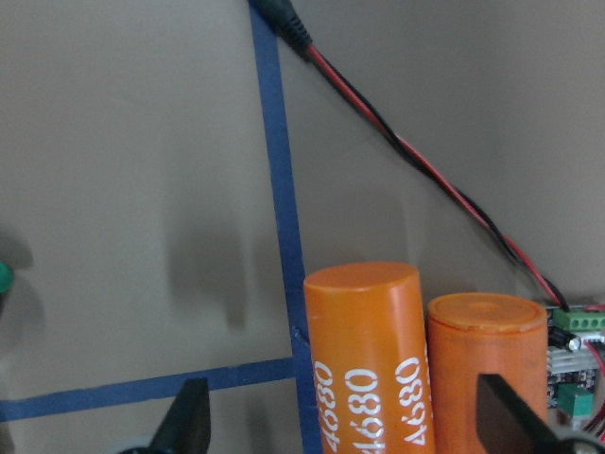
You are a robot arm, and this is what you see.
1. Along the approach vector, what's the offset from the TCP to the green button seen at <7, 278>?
Approximately 2.4 cm.
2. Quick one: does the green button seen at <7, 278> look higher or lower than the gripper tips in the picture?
Higher.
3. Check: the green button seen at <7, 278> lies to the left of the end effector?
Yes
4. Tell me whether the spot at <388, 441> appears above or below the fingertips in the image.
Below.
